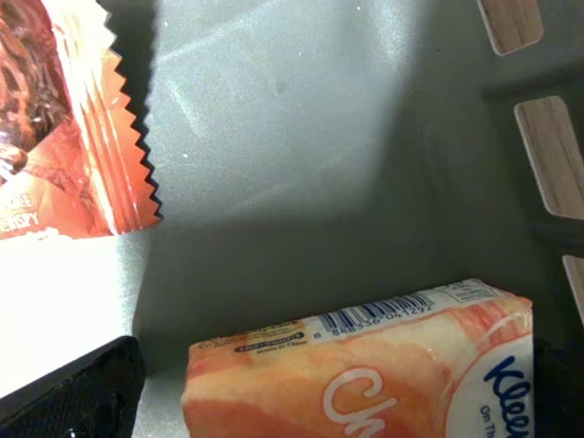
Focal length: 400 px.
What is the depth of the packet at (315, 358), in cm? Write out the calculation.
True size ≈ 7.2 cm
Opposite edges: (190, 358), (532, 358)
Size in the image = 532 - 190 = 342 px
Distance = focal length × true size / size in the image = 400 × 7.2 / 342 = 8.4 cm
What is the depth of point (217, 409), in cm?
7.5
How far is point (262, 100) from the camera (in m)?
0.090
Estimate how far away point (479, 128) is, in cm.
9.2
